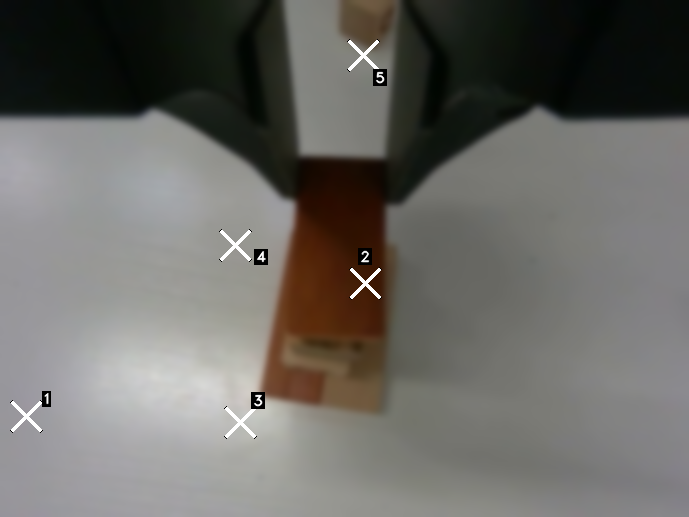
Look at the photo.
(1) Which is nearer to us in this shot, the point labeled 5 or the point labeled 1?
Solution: The point labeled 1 is nearer.
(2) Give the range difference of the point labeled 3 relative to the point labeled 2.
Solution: Just about 8.4 cm.
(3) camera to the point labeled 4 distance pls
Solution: Maybe 24.8 cm.
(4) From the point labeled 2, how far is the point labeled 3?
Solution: Roughly 12.8 cm.
